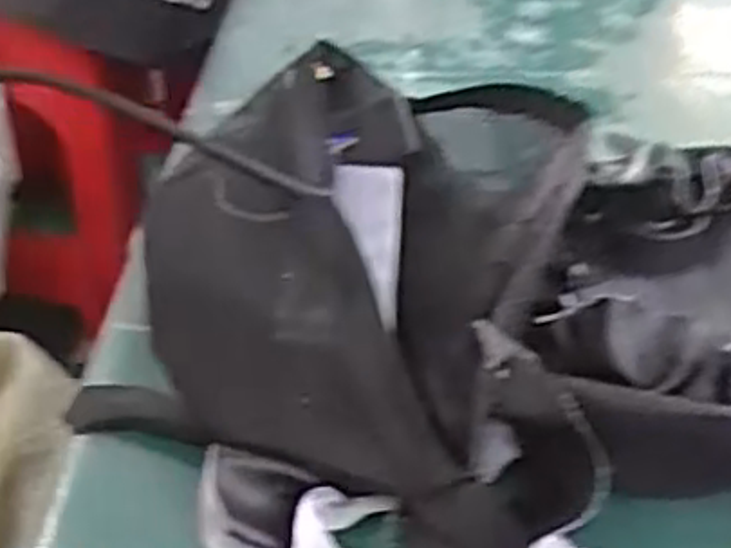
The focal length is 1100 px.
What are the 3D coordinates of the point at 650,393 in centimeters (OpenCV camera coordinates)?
(10.1, 4.4, 41.5)

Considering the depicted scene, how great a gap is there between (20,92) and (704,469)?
1233 mm

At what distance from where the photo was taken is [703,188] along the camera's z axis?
52.7 centimetres

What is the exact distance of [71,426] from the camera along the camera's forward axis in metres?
0.466

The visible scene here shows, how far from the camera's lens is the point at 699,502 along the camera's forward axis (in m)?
0.440

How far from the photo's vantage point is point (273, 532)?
41.5 cm

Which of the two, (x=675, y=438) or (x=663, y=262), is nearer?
(x=675, y=438)

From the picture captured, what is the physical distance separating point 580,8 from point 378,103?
32.6cm

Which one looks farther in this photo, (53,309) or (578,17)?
(53,309)

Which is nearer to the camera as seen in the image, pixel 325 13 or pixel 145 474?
pixel 145 474

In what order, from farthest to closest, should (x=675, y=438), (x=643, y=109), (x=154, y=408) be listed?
(x=643, y=109)
(x=154, y=408)
(x=675, y=438)

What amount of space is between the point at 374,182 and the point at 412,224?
0.163ft

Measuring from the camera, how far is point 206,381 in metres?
0.490

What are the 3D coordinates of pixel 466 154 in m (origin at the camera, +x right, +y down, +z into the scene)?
(0.054, -0.065, 0.635)

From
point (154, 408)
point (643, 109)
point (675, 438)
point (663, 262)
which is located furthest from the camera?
point (643, 109)

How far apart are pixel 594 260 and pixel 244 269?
6.14 inches

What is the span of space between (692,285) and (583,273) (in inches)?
1.86

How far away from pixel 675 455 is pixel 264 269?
0.182 m

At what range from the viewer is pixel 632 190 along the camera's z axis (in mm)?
522

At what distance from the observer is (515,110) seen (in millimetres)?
620

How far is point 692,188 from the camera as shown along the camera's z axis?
0.525 meters

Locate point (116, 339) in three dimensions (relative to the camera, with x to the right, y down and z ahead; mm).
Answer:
(-119, 31, 515)

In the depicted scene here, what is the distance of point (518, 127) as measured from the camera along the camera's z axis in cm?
61.2
